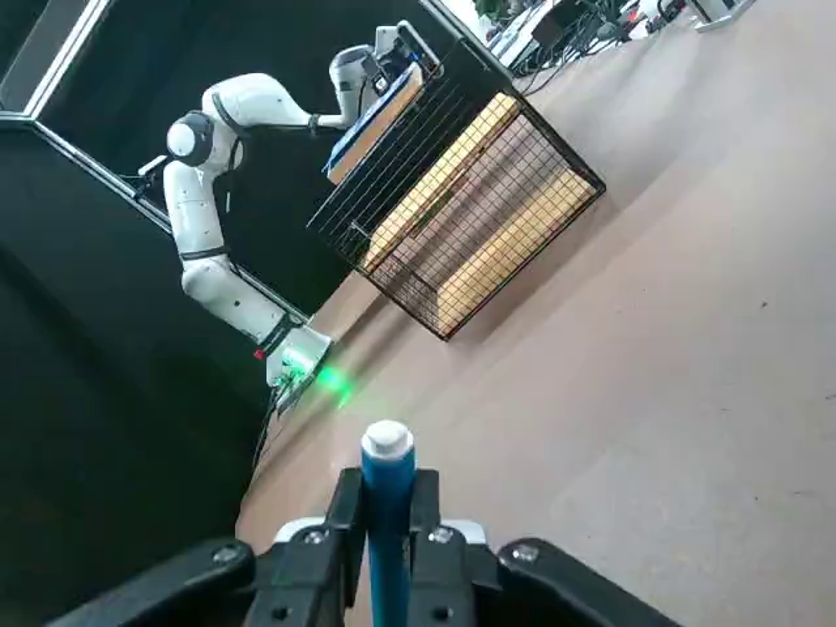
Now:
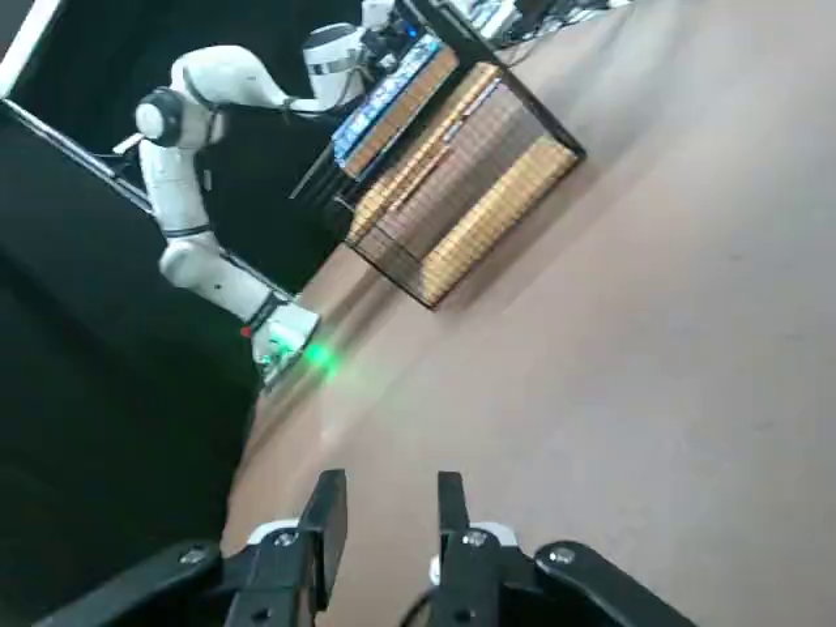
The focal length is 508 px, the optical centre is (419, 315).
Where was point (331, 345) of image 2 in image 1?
[344, 370]
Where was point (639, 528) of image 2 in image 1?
[664, 593]
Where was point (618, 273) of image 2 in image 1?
[640, 312]
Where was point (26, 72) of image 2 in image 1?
[57, 94]
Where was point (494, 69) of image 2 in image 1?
[511, 100]
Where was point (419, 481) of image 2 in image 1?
hidden
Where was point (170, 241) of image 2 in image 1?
[186, 263]
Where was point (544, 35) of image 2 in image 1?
[562, 65]
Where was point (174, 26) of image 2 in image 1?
[200, 54]
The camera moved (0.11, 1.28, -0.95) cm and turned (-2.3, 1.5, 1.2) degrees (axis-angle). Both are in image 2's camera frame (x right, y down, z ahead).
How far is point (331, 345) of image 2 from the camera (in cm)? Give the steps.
In image 1: (344, 370)
Lens distortion: small
Corrected for the turn = (344, 370) rotated by (2.3, -1.5, -1.2) degrees = (332, 351)
Parallax in y = 351 - 345 = 6 px, too small to triangulate
Estimated depth ≈ 108.0 cm
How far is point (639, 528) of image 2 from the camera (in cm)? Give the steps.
In image 1: (664, 593)
Lens distortion: small
Corrected for the turn = (664, 593) rotated by (2.3, -1.5, -1.2) degrees = (648, 559)
Parallax in y = 559 - 528 = 31 px
Pixels from centre = 559 - 315 = 244 px
Depth = (focal length · move down - pixels from centre · move ahead) / parallax = (508 · 1.28 - 244 · (-0.95)) / 31 = (650.24 - (-231.8)) / 31 = 882.04 / 31 = 28.5 cm
